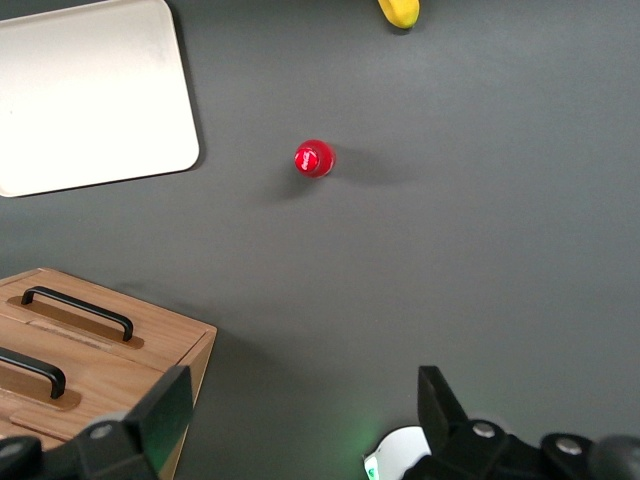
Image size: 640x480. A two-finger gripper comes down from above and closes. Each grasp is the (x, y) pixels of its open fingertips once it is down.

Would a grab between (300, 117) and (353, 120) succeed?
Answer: No

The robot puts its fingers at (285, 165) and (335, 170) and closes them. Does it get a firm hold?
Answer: Yes

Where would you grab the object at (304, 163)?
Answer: [[290, 160], [331, 160]]

